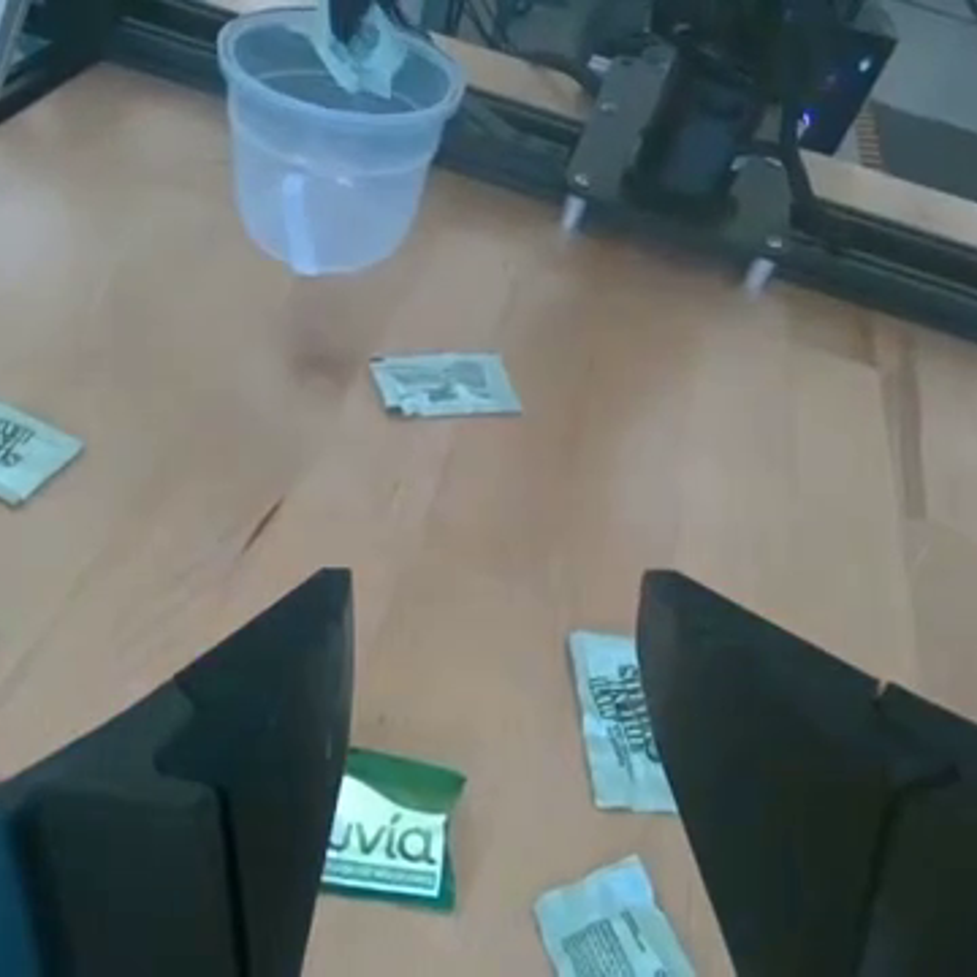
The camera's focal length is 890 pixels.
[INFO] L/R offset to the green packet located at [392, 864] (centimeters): 1.5 to the left
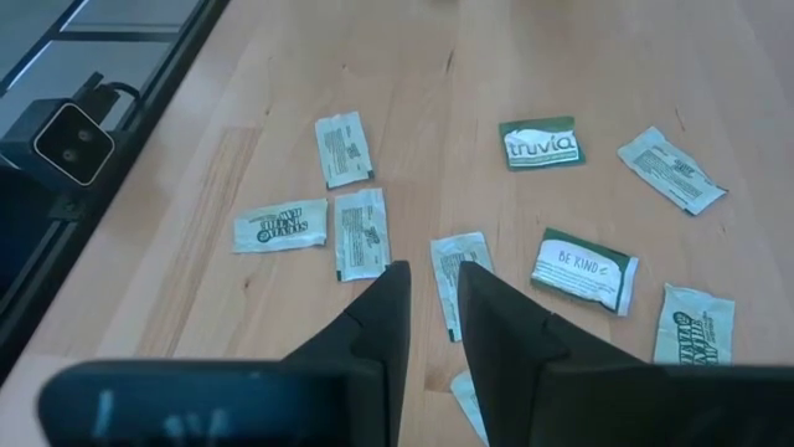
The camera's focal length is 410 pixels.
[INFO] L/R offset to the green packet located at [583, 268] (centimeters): 9.5 to the right
